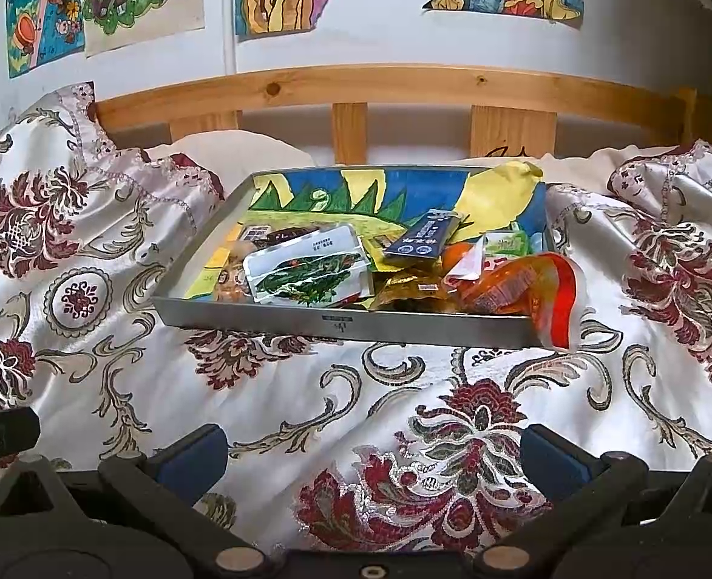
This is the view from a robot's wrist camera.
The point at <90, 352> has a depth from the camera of 13.9 inches.
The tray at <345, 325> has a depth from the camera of 13.7 inches.
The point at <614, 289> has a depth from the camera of 13.6 inches.
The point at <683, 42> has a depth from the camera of 19.3 inches.
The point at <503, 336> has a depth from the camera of 12.7 inches.
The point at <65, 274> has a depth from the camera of 15.0 inches.
